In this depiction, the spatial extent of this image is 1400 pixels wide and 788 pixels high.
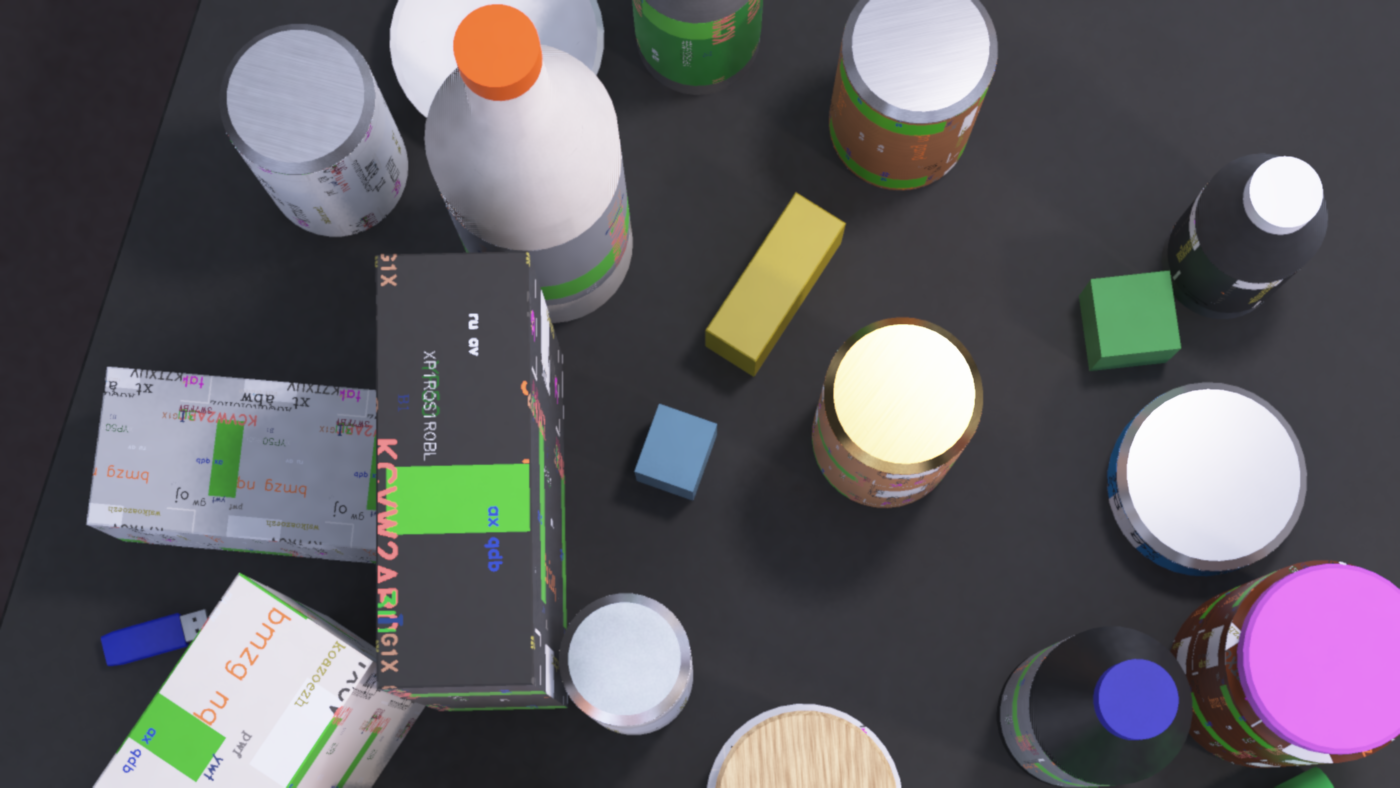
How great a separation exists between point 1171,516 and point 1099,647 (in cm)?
13.9

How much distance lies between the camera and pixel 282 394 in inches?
41.50

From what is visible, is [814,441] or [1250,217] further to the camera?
[814,441]

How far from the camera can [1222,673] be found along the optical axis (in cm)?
98.0

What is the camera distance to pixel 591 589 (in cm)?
110.9

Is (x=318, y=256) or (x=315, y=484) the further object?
(x=318, y=256)

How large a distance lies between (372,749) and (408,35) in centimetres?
33.6

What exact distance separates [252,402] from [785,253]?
0.245 m

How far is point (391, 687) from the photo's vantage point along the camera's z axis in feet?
2.910

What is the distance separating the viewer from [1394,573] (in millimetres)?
1109

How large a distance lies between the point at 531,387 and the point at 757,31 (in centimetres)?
27.3

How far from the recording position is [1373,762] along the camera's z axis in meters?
1.095

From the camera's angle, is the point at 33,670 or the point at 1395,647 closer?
the point at 1395,647

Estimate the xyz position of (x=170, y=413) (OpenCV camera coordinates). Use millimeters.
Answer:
(-230, 8, 1053)

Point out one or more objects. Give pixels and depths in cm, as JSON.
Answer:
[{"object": "block", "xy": [1129, 320], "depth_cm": 109.3}]

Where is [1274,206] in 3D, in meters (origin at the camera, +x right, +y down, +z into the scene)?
(0.237, -0.077, 1.003)

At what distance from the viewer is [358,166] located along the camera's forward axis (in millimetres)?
1044

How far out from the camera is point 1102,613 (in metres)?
1.107
